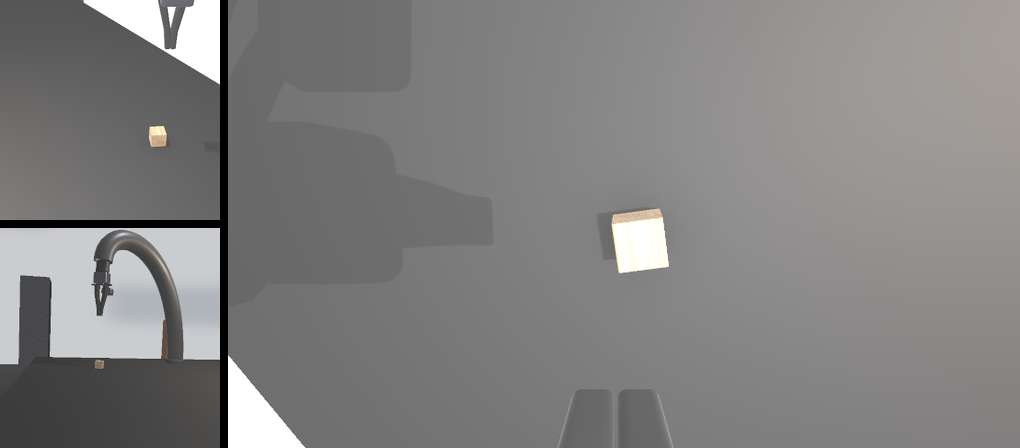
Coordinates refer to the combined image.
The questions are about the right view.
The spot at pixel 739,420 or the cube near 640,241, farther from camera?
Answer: spot at pixel 739,420
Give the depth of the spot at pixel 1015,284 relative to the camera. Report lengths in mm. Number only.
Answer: 317
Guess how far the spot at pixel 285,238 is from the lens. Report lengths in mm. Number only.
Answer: 314
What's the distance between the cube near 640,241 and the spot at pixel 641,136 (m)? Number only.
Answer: 0.066
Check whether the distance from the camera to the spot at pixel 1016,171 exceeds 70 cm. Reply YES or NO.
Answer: NO
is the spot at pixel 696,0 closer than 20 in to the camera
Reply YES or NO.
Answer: YES
